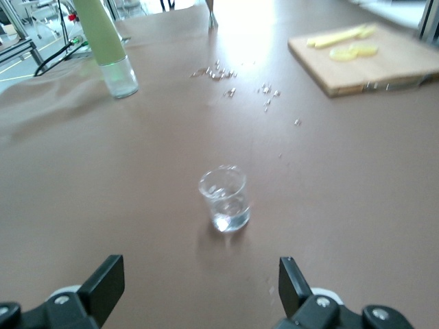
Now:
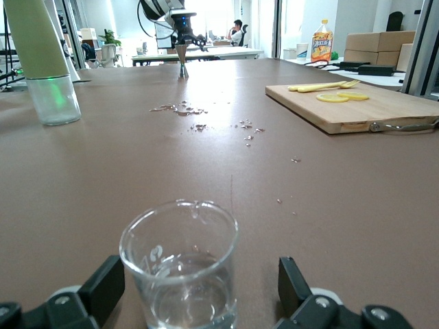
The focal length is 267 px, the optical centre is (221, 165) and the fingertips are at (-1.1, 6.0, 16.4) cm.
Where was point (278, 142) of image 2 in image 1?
[288, 106]
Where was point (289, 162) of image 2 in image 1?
[294, 126]
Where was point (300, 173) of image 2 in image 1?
[301, 138]
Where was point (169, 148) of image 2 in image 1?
[209, 116]
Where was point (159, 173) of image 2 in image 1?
[204, 139]
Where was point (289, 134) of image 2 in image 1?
[299, 98]
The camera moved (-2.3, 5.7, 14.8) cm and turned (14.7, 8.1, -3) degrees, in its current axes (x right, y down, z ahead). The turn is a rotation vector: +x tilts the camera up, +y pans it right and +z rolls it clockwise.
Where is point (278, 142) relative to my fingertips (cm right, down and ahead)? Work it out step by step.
In image 1: (288, 106)
Lens distortion: small
Without the rotation = (288, 106) rotated by (-14.7, -8.1, 3) degrees = (249, 179)
Shift in y = 179 − 142 = 37 px
Pixels from centre = 179 − 165 = 14 px
Depth = (focal length × move down − pixels from centre × move ahead) ÷ shift = (267 × 5.7 − 14 × 14.8) ÷ 37 = (1521.9 − 207.2) ÷ 37 = 1314.7 ÷ 37 = 35.5 cm
Right of the camera = (x − centre x) × depth ÷ focal length = (278 − 221) × 35.5 ÷ 267 = 7.6 cm
Down from the camera = (y − centre y) × depth ÷ focal length = (142 − 165) × 35.5 ÷ 267 = -3.1 cm
From the fingertips = (right, down, depth) − fingertips = (7.6, -3.1, 35.5) − (-1.1, 6.0, 16.4) = (8.7, -9.1, 19.1) cm
Would closing now pinch that exact spot? no
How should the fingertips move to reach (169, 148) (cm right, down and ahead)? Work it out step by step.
In image 1: (209, 116)
Lens distortion: small
Without the rotation = (209, 116) rotated by (-14.7, -8.1, 3) degrees = (172, 183)
Shift in y = 183 − 148 = 35 px
Pixels from centre = 183 − 165 = 18 px
Depth = (focal length × move down − pixels from centre × move ahead) ÷ shift = (267 × 5.7 − 18 × 14.8) ÷ 35 = (1521.9 − 266.4) ÷ 35 = 1255.5 ÷ 35 = 35.9 cm
Right of the camera = (x − centre x) × depth ÷ focal length = (169 − 221) × 35.9 ÷ 267 = -7.0 cm
Down from the camera = (y − centre y) × depth ÷ focal length = (148 − 165) × 35.9 ÷ 267 = -2.3 cm
From the fingertips = (right, down, depth) − fingertips = (-7.0, -2.3, 35.9) − (-1.1, 6.0, 16.4) = (-5.9, -8.3, 19.5) cm
Would closing now pinch that exact spot? no
